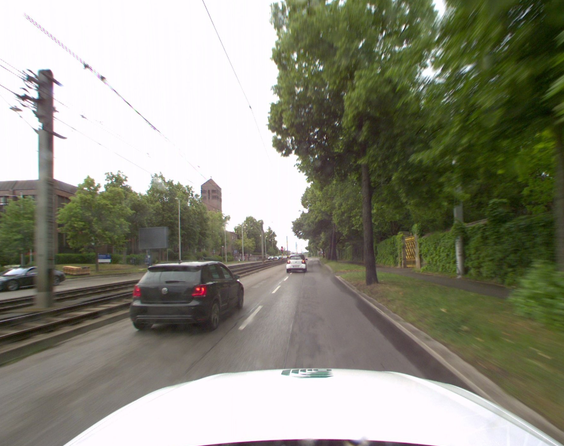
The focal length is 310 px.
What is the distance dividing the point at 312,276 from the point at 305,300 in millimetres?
10476

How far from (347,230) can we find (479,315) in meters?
24.6

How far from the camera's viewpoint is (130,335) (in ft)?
16.8

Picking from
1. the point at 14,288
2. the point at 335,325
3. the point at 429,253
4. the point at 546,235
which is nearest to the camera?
the point at 335,325

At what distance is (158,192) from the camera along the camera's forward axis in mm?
51207

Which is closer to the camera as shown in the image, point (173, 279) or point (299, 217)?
point (173, 279)

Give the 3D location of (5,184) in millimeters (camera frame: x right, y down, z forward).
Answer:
(-35649, -4638, 43221)

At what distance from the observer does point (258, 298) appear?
35.6ft

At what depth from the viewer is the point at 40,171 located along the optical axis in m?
10.1

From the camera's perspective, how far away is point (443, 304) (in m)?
6.55

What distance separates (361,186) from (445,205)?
444 cm

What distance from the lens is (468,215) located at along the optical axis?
16529 mm

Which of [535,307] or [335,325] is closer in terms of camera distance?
[535,307]

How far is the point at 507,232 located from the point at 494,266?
4.43 ft

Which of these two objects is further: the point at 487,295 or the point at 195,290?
the point at 487,295

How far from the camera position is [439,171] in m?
10.3

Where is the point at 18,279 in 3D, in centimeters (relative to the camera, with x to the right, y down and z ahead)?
(-1665, 366, 2057)

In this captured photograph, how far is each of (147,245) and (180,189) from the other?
15613mm

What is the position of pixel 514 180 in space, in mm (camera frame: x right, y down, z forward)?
(27341, -4851, 34827)

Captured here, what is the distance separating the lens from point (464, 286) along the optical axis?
11.1m

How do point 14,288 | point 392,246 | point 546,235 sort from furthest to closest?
point 392,246
point 14,288
point 546,235

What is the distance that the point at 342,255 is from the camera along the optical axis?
66121 mm

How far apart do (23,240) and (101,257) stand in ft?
56.6
